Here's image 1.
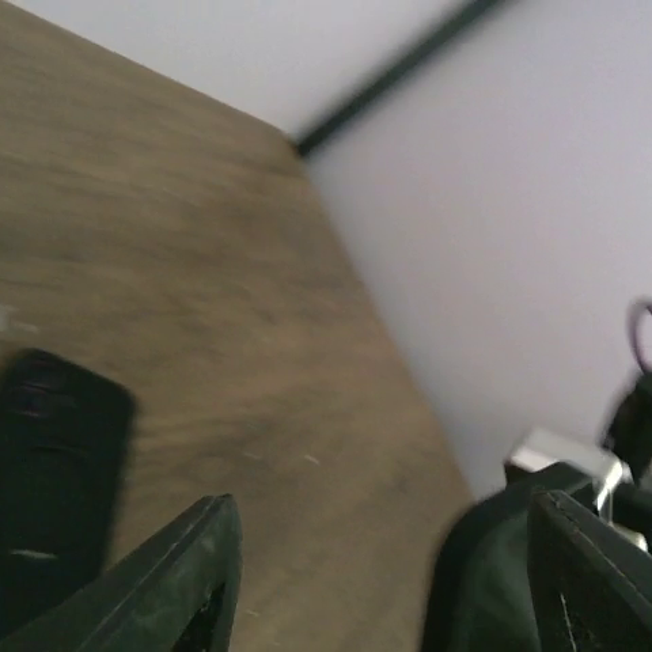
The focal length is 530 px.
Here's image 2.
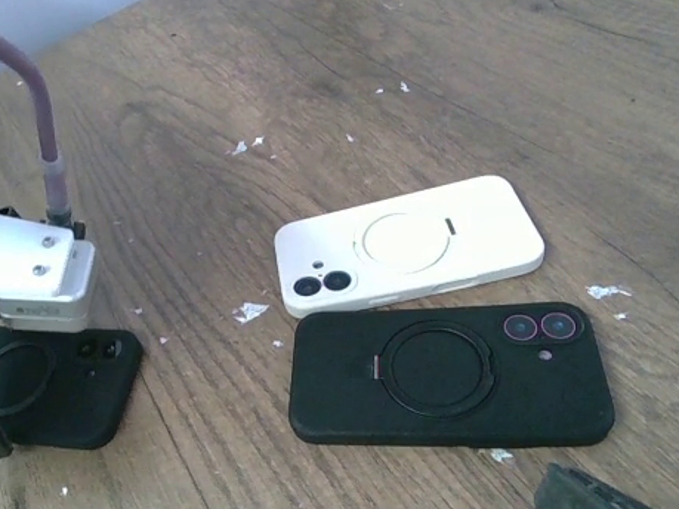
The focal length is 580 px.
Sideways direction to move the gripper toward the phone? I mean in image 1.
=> left
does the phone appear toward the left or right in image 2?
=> right
